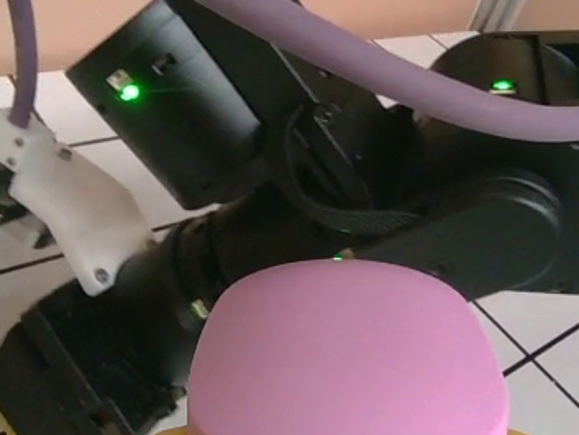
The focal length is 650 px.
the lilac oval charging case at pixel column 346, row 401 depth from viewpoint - 7.2 centimeters
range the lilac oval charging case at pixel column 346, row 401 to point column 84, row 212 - 20.5 centimeters
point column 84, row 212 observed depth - 25.7 centimeters
